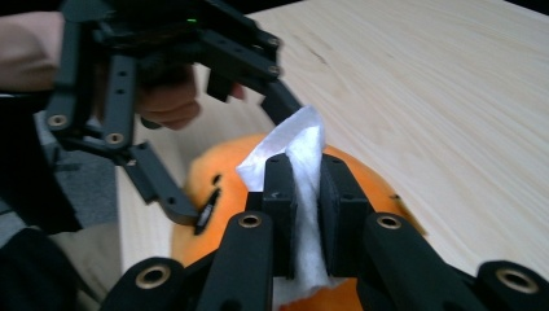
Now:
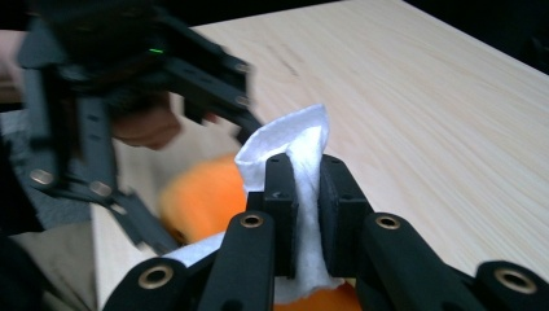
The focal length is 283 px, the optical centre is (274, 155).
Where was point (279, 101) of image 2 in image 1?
[307, 91]
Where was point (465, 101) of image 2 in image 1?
[523, 79]
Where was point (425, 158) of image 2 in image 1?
[478, 145]
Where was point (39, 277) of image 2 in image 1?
[74, 276]
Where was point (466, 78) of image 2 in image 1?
[523, 53]
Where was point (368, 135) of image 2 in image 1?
[408, 122]
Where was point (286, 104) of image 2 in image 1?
[316, 93]
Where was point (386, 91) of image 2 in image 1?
[426, 74]
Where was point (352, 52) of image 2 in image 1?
[386, 35]
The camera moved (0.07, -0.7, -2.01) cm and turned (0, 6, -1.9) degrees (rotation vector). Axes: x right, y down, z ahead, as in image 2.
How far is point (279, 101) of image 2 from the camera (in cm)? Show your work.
In image 1: (307, 91)
Lens distortion: small
With the camera's turn undone = (307, 91) rotated by (0, -6, 1.9) degrees = (279, 92)
Shift in y = 92 - 101 = -9 px, too small to triangulate
Depth ≈ 34.6 cm
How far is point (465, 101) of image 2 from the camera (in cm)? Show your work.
In image 1: (523, 79)
Lens distortion: small
With the camera's turn undone = (523, 79) rotated by (0, -6, 1.9) degrees = (477, 92)
Shift in x = 477 - 465 = 12 px
Pixels from centre = 477 - 274 = 203 px
Depth = (focal length * move right - pixels from centre * move ahead) / shift = (283 * 0.07 - 203 * (-2.01)) / 12 = (19.81 - (-408.03)) / 12 = 427.84 / 12 = 35.7 cm
